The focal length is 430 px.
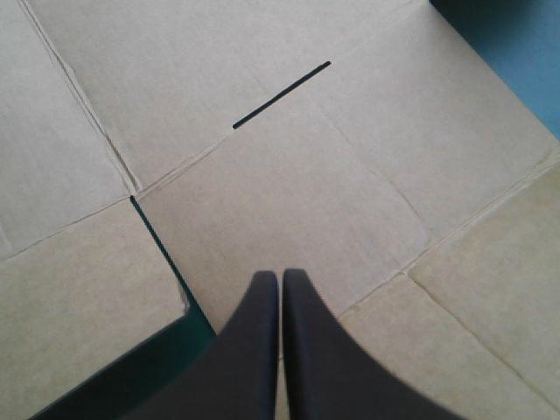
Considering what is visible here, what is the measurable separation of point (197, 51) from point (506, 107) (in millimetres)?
155

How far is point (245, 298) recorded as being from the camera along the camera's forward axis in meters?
0.10

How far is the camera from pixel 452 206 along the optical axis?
0.20 m

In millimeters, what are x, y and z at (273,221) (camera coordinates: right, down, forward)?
(-1, 16, 202)

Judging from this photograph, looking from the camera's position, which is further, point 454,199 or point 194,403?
point 454,199

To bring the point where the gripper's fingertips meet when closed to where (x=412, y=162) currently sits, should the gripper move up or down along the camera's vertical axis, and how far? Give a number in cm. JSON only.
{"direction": "up", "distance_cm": 4.4}

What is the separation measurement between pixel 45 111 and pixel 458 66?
0.21 meters

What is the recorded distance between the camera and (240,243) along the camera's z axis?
0.20m

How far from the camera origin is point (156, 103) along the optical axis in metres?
0.22

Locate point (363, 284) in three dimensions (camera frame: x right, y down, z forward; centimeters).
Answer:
(3.8, 4.3, 19.2)

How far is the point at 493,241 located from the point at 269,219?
99 millimetres

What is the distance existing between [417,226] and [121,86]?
0.16 metres

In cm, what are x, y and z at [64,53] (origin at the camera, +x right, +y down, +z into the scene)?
(-11.4, -7.2, 23.5)

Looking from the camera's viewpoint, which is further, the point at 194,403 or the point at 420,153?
the point at 420,153

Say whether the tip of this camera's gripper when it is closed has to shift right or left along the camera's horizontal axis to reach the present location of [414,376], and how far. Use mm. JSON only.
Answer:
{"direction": "right", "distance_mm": 55}

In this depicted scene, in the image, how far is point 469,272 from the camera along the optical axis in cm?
18.9

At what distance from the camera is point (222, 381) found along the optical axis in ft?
0.22

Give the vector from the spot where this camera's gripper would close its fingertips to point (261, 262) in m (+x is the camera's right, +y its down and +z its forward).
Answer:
(-0.009, 0.002, 0.078)

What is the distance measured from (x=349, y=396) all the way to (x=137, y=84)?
0.20 meters

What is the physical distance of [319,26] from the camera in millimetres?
226

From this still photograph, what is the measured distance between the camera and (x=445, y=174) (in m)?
0.20

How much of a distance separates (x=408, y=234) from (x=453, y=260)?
0.02 m

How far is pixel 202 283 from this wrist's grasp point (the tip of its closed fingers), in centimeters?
8.6

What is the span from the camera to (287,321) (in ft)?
0.32
